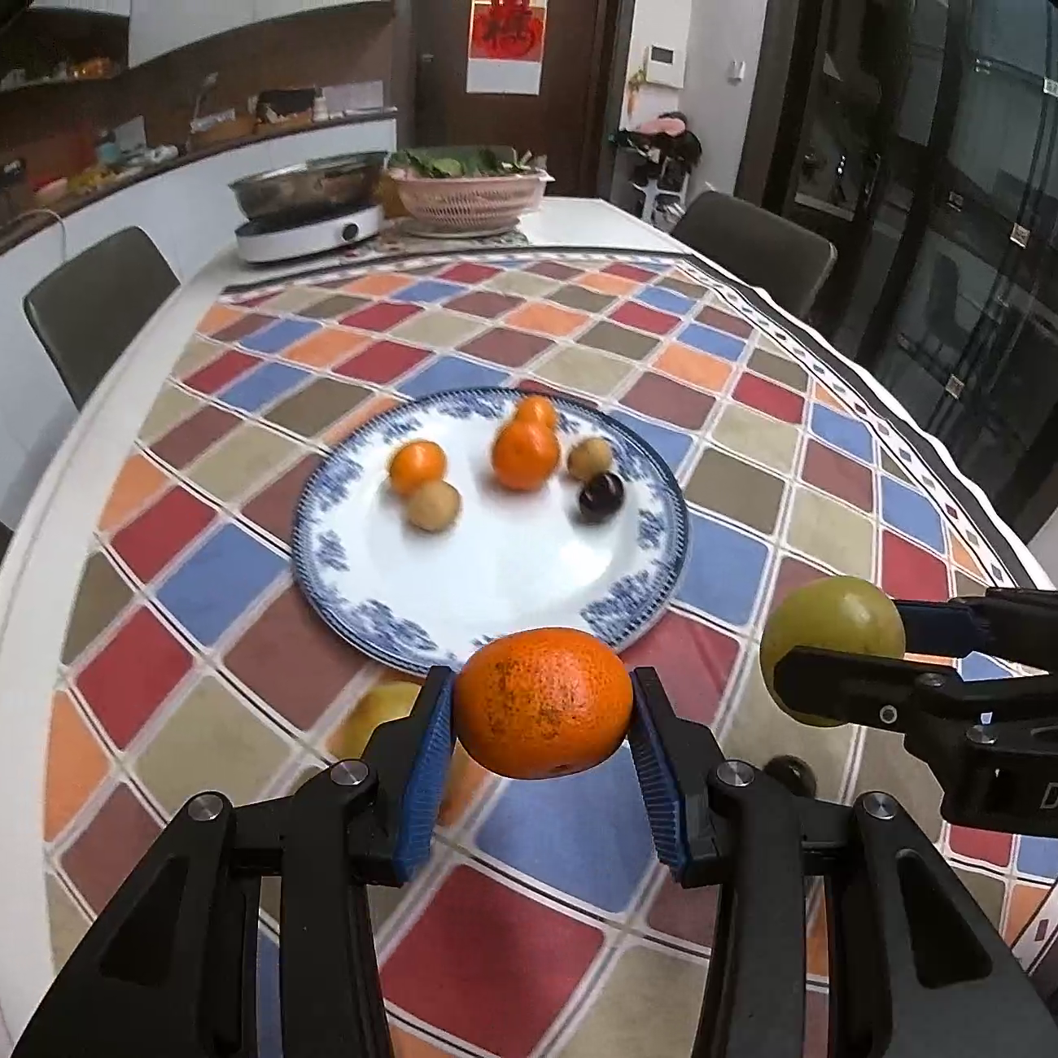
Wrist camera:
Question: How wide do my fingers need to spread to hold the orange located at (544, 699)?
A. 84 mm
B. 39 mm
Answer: B.

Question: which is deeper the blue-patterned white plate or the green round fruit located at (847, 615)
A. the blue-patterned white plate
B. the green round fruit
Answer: A.

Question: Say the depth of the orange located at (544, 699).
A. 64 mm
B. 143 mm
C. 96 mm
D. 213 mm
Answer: C.

